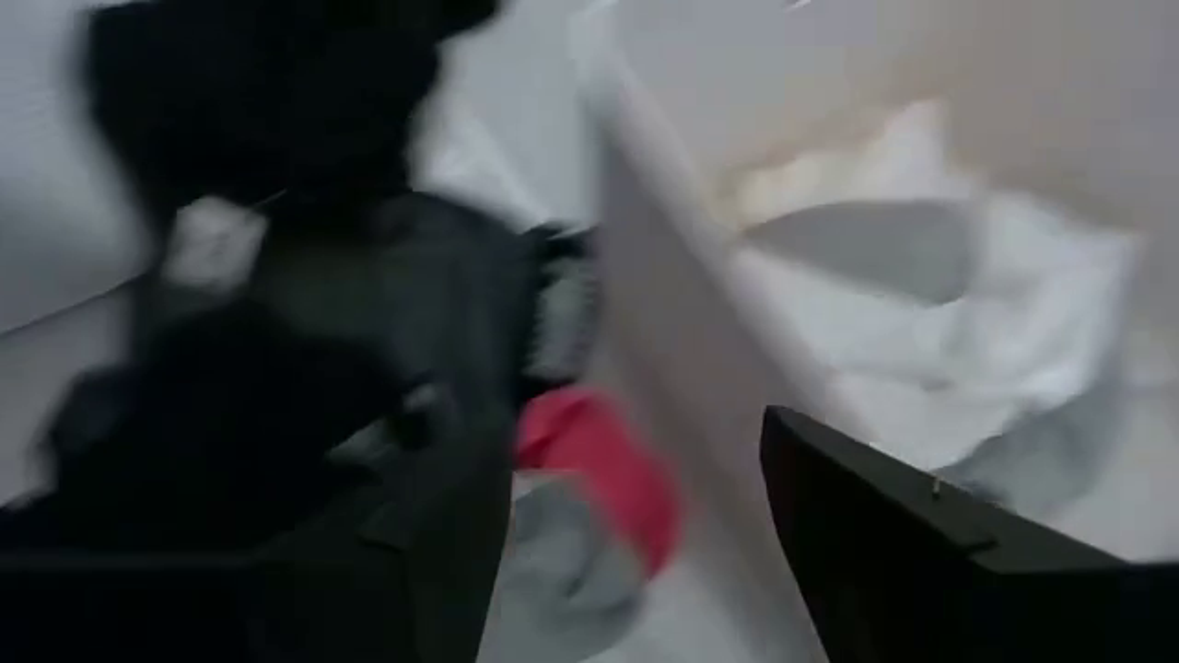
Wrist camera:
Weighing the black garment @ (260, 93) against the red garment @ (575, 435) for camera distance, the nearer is the red garment.
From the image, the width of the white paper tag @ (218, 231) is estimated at 5.4 centimeters.
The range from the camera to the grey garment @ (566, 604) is 30.5 centimeters.
